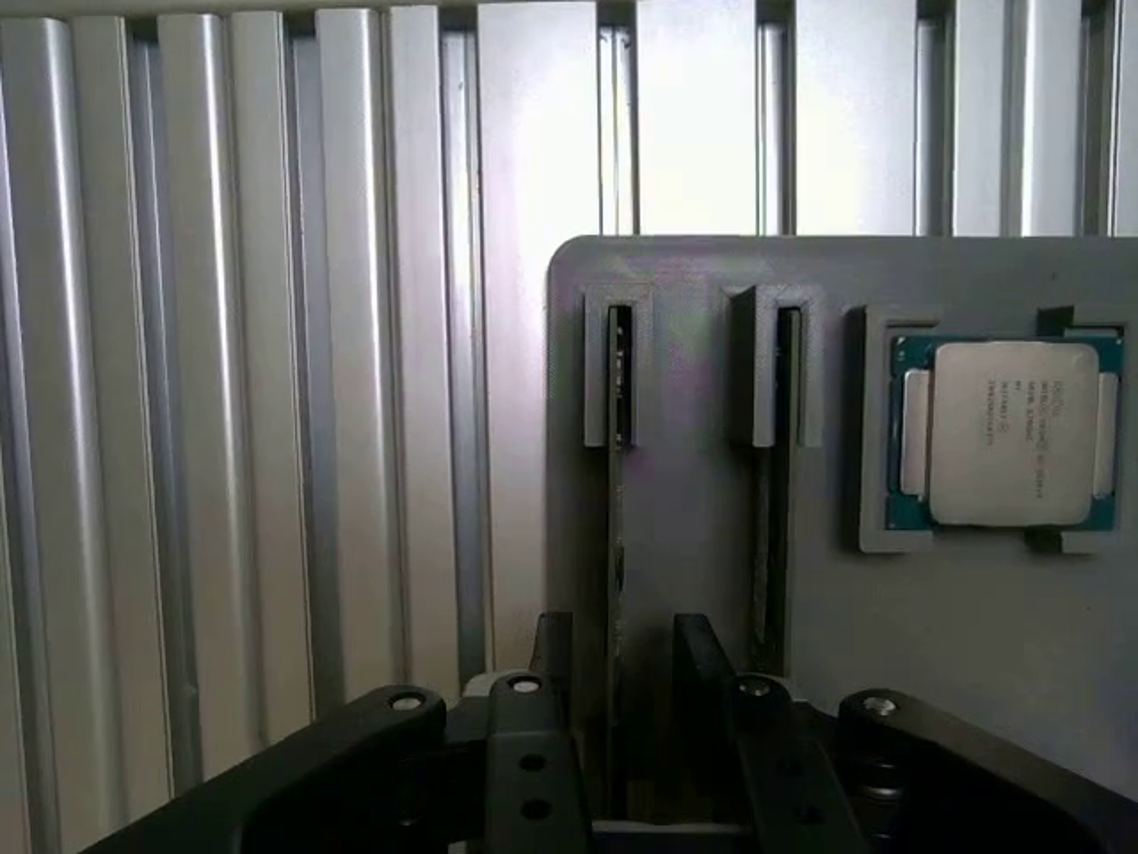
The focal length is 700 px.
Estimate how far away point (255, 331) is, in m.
0.181
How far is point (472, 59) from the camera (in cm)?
17.9
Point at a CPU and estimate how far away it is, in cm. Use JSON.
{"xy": [1005, 433], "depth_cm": 15.8}
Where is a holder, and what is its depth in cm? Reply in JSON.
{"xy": [694, 516], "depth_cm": 17.4}
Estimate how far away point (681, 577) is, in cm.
17.5
